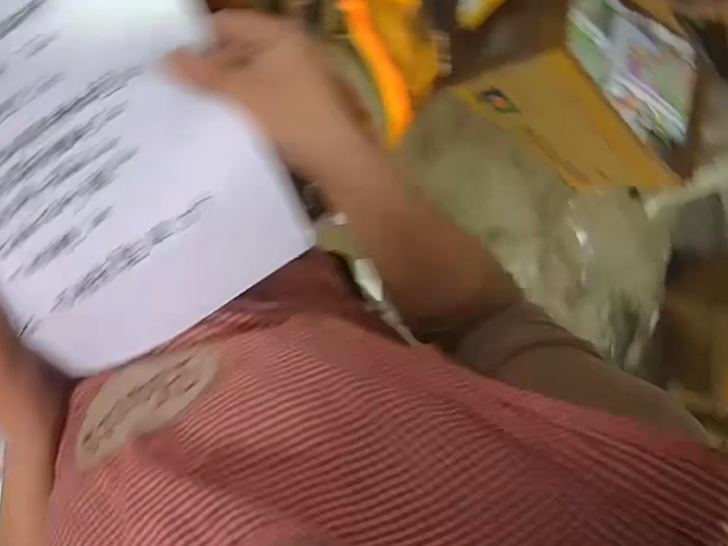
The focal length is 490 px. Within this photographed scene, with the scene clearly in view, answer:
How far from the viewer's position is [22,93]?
187 millimetres

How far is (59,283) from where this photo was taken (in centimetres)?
24.3

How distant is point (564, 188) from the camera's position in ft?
5.683

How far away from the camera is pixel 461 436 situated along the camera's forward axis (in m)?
0.199

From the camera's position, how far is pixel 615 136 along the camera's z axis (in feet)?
4.930

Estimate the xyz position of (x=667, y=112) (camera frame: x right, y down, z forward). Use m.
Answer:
(1.059, -0.483, 1.364)

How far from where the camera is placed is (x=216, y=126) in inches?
9.91

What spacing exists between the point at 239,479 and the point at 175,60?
21.2 cm

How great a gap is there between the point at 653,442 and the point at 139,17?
0.987 ft

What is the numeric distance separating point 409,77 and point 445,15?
119 mm

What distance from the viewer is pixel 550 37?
1.236 metres

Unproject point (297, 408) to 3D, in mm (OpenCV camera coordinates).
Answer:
(-29, 64, 222)

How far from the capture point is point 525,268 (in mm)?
1814

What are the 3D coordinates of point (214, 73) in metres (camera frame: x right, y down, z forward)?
(-0.079, -0.108, 0.240)

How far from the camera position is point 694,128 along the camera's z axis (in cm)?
143.2
